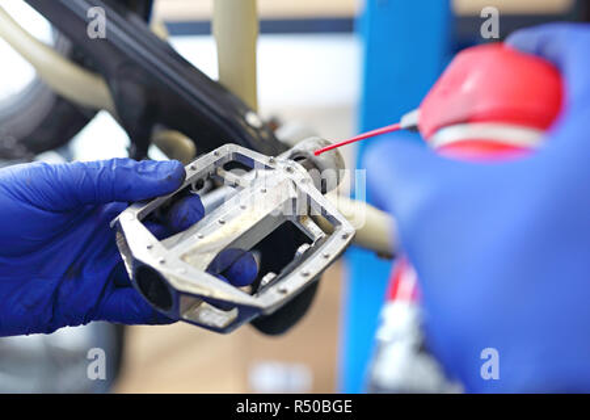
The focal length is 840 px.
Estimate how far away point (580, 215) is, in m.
0.305
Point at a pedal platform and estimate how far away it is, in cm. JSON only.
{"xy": [226, 231], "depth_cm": 39.3}
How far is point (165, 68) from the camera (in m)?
0.483
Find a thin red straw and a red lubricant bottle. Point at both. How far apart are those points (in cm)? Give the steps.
Thin red straw: pixel (359, 138), depth: about 45.0 cm
Red lubricant bottle: pixel (463, 130), depth: about 34.1 cm
Difference across the image: about 3.4 cm
Depth difference = 45.0 - 34.1 = 10.9 cm
Total distance = sqrt(difference across the image^2 + depth difference^2) = sqrt(3.4^2 + 10.9^2) = 11.4 cm
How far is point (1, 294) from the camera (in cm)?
48.1
